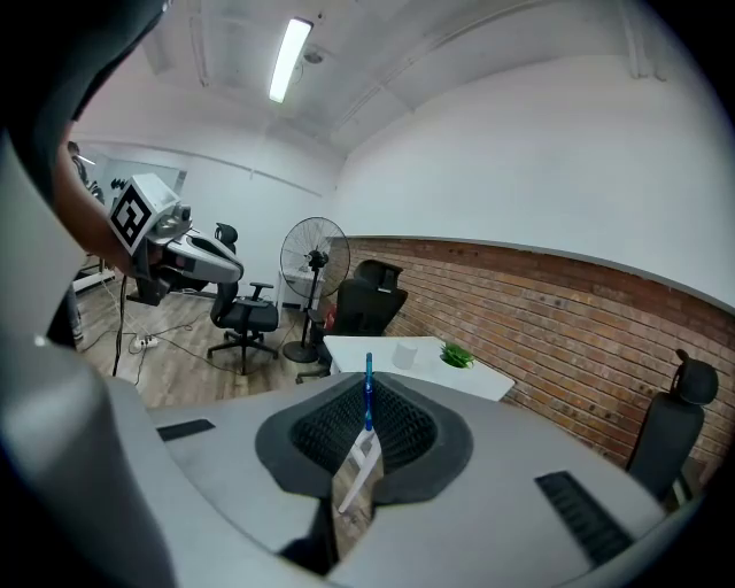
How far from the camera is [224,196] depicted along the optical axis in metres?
1.938

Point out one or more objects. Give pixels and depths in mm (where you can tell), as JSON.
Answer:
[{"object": "cup", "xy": [404, 354], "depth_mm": 656}, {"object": "star stick", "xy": [368, 373]}, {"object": "small green plant", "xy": [457, 356], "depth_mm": 572}]

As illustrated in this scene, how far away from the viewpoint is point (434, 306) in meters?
1.229

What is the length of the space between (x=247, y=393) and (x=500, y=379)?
5.359ft

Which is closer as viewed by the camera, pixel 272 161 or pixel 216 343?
pixel 216 343

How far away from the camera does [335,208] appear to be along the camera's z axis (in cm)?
267.7

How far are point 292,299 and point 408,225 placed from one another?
230.5 cm

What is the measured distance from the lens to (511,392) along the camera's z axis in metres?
0.721

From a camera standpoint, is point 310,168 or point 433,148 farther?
point 310,168

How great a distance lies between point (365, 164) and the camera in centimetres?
212.1

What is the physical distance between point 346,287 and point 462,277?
2.507 feet

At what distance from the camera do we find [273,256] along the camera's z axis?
254.7 cm

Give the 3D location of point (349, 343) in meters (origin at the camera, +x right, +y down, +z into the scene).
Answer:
(-0.088, 0.234, 0.765)

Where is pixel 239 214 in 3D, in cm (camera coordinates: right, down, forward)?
(-194.5, -117.2, 212.9)

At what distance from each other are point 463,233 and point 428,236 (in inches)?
10.43

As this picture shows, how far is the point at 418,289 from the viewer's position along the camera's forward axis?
53.70 inches

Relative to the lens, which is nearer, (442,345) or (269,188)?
(442,345)

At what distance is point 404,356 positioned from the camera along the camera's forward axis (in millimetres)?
657
